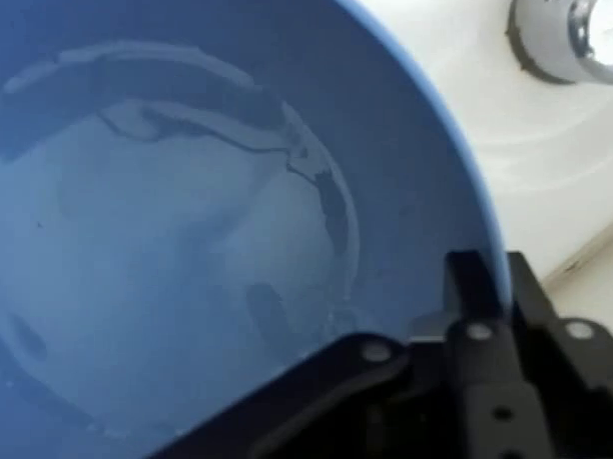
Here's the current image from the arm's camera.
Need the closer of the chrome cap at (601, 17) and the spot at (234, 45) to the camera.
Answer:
spot at (234, 45)
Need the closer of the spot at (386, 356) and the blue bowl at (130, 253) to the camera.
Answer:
spot at (386, 356)
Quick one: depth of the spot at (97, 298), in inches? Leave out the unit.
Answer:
8.5
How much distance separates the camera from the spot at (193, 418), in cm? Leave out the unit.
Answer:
21.9
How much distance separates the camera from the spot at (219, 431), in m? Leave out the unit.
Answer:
0.102
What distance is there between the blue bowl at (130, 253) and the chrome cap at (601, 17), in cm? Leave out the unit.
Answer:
15.9
